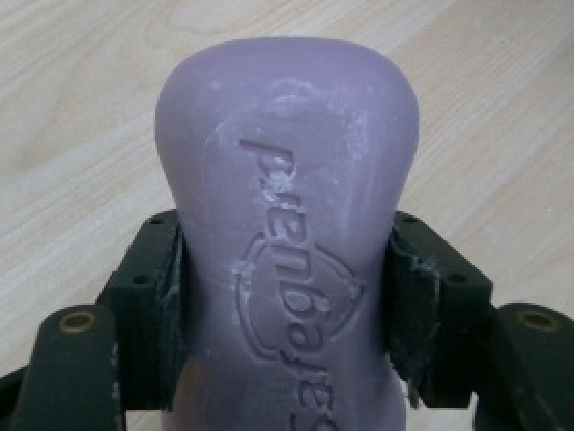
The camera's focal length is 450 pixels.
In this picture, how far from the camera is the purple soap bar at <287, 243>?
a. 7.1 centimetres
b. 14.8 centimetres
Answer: a.
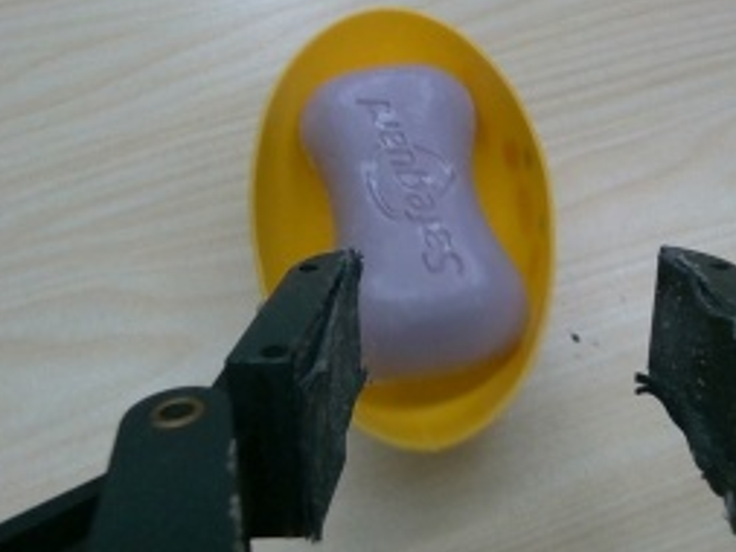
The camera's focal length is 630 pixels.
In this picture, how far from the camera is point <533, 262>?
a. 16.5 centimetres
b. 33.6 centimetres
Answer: a.
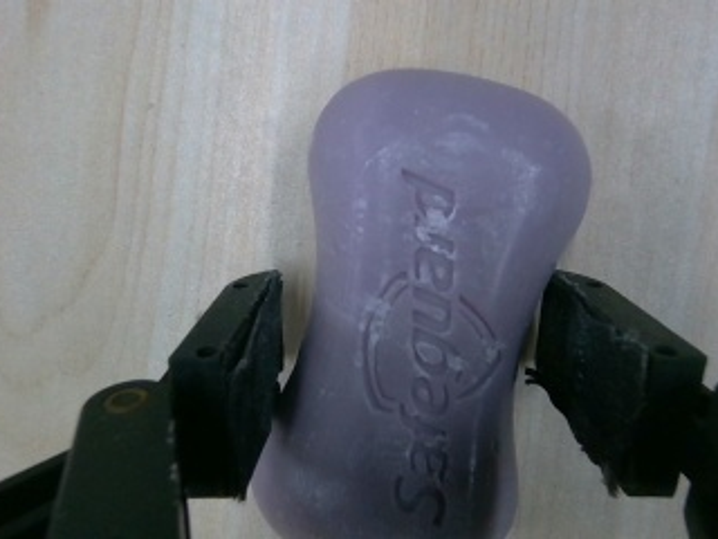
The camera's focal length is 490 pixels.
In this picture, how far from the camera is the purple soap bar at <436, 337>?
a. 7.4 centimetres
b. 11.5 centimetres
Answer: a.
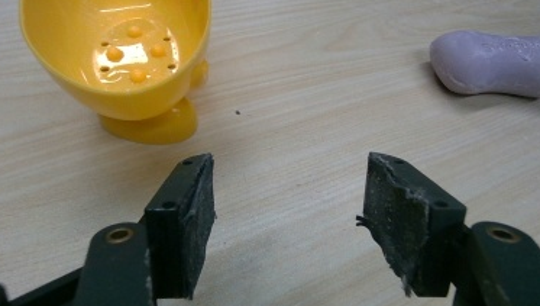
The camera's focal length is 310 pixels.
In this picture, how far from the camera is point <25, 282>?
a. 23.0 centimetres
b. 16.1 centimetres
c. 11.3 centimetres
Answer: c.
